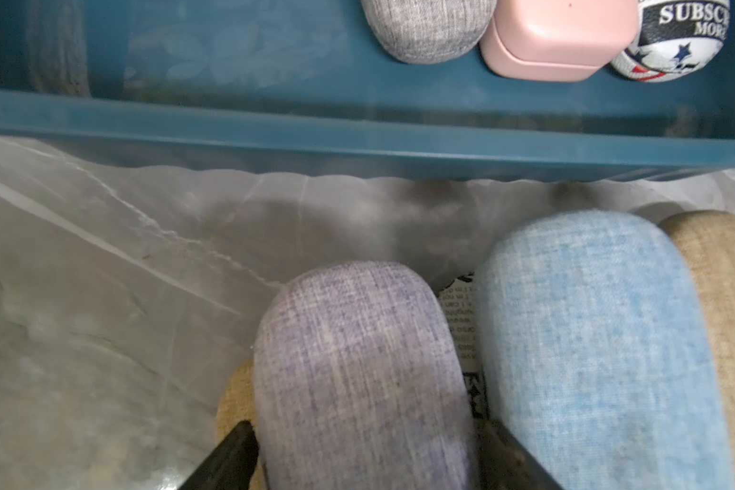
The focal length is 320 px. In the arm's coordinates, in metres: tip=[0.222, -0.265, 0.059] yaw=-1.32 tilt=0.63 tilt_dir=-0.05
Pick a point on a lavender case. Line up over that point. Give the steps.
Lavender case: pixel (357, 373)
Spot straight below the gripper: (367, 441)
Offset right in the image ≈ -0.007 m
Offset up in the image ≈ 0.022 m
Image right, in the arm's axes = (cos(yaw), sin(yaw)) = (cos(-1.32), sin(-1.32)) = (0.248, -0.969)
Image up, in the arm's axes = (-sin(yaw), cos(yaw)) = (0.969, 0.248)
Move = offset right × image right + offset up × image up = -0.007 × (0.248, -0.969) + 0.022 × (0.969, 0.248) = (0.020, 0.012) m
Target = tip + move = (0.222, -0.265) + (0.020, 0.012) = (0.242, -0.253) m
Distance to move = √(0.020² + 0.012²) = 0.023 m
Lined up before moving (within 0.02 m)? 0.023 ≥ 0.02, so no
